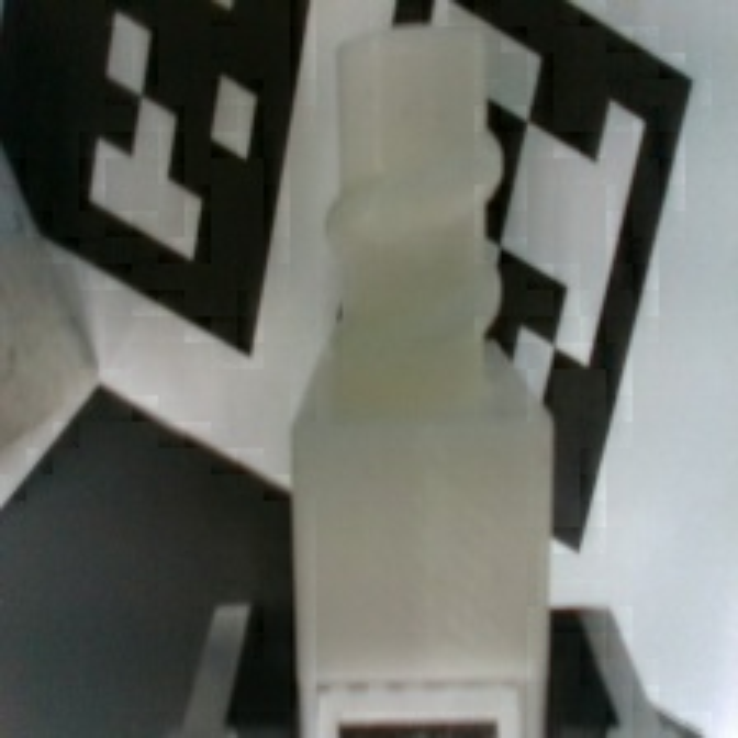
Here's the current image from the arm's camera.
Estimate the real-world distance between point (x=647, y=186) and the white leg located at (x=413, y=429).
approximately 2.1 inches
Estimate the distance between the camera and point (x=476, y=581).
approximately 2.5 inches
Calculate the distance from point (x=403, y=472) to point (x=205, y=423).
approximately 1.8 inches
Please tell me the depth of the white leg located at (x=413, y=429) as seen from the camera.
approximately 2.5 inches
Compute the depth of point (x=4, y=390) in camera coordinates.
approximately 2.7 inches
Quick one: depth of point (x=271, y=186)?
approximately 3.5 inches
how far away is point (x=670, y=703) from the camera in this shot
approximately 3.8 inches
How far into the scene is point (x=403, y=472), counting from the camera?
approximately 2.5 inches
